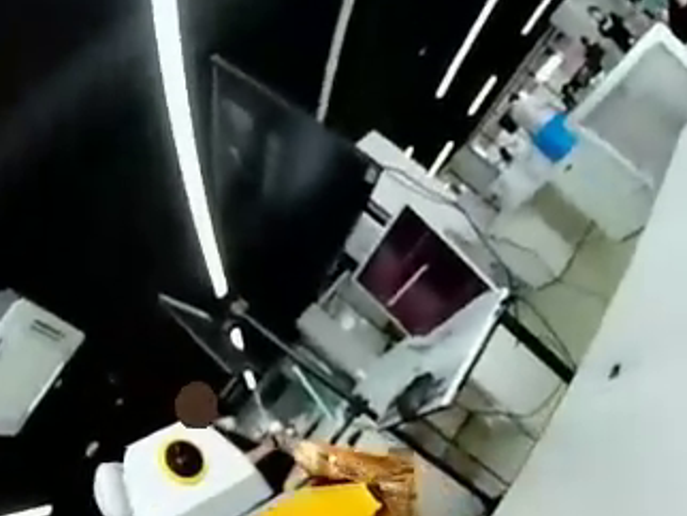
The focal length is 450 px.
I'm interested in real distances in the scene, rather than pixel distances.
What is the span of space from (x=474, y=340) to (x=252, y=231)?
26.03 inches

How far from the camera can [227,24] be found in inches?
96.91

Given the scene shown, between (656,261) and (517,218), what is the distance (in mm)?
3165

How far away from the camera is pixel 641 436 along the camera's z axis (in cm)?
34.6

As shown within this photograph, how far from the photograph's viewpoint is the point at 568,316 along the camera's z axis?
2.764 meters

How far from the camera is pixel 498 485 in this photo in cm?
172.2

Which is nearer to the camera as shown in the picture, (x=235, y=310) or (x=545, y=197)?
(x=235, y=310)

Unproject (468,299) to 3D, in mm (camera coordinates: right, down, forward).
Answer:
(233, 76, 821)

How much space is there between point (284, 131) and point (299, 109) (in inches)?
2.79

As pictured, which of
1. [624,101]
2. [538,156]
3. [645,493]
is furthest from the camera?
[538,156]

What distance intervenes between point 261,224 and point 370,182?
479 mm

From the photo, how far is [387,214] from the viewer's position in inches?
36.72

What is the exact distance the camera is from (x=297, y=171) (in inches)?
31.32

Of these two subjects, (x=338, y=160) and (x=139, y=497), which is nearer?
(x=139, y=497)

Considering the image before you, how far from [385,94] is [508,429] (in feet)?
12.650

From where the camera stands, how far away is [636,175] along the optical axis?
114.5 cm

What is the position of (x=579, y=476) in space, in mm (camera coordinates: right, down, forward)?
(250, 227, 391)

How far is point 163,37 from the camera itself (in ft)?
5.859

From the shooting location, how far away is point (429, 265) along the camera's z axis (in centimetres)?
85.0

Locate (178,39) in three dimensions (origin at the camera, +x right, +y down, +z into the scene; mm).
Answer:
(-787, -1053, 1857)

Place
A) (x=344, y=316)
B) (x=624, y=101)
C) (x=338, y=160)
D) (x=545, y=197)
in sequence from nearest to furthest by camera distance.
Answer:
(x=338, y=160)
(x=624, y=101)
(x=545, y=197)
(x=344, y=316)

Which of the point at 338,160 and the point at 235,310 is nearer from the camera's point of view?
the point at 338,160

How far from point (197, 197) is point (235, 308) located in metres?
1.715
